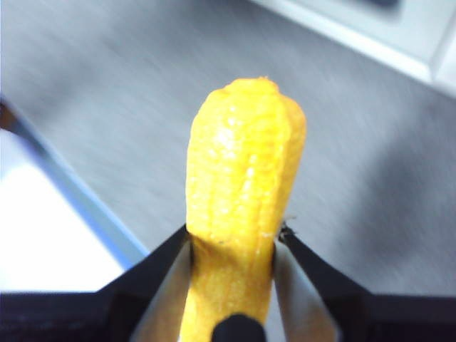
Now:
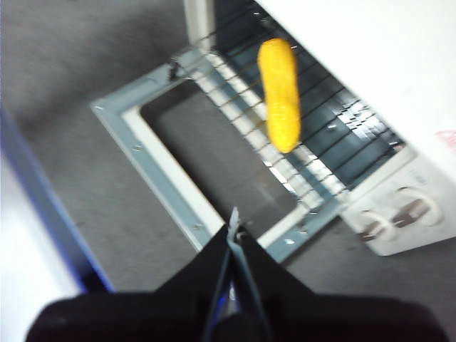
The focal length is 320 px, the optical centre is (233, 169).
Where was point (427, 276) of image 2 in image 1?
out of view
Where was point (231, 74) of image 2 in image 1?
out of view
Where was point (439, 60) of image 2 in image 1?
out of view
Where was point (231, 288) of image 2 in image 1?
on the gripper
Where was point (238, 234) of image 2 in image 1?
on the gripper
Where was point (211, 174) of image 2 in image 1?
hidden
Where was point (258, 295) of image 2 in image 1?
on the gripper
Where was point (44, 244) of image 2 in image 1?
[81, 230]
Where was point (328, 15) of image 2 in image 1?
out of view
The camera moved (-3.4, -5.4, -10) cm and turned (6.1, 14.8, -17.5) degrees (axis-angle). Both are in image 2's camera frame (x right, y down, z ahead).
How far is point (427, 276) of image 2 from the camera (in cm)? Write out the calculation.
Match in image 1: out of view, so can't triangulate
Depth ~ 38.5 cm
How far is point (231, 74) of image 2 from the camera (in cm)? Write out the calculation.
Match in image 1: out of view, so can't triangulate
Depth ~ 41.9 cm
